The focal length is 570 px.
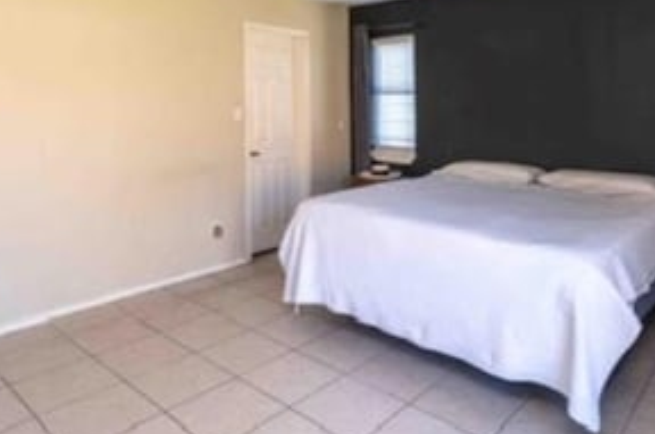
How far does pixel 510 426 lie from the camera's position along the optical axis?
2.66 metres

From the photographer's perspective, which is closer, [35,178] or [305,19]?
[35,178]

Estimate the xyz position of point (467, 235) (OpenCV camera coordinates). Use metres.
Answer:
(0.64, 0.07, 2.86)

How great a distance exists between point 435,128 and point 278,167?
1455 mm

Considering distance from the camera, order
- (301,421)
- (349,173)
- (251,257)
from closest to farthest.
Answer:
(301,421), (251,257), (349,173)

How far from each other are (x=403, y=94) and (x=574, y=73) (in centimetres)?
154

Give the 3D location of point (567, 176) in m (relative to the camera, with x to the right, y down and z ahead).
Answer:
(1.65, -0.32, 4.26)

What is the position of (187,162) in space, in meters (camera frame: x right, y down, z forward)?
(-1.12, -0.44, 4.28)

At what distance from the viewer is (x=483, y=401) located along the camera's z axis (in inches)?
112

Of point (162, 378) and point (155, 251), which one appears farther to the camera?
point (155, 251)

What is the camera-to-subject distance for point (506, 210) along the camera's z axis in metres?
3.45

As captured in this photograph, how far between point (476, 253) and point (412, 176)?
2.71m

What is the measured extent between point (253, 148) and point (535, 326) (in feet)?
9.69

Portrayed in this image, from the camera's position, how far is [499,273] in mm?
2692

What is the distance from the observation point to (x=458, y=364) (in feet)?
10.5

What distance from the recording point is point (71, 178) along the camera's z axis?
3539mm

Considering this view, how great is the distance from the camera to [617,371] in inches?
127

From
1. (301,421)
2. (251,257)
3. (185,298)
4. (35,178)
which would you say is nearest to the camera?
(301,421)

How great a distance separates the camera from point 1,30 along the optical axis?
3.02 m

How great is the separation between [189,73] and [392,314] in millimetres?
2383

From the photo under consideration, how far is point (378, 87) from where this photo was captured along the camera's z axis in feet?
18.5

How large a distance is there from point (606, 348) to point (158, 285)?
115 inches

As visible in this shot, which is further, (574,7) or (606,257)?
(574,7)
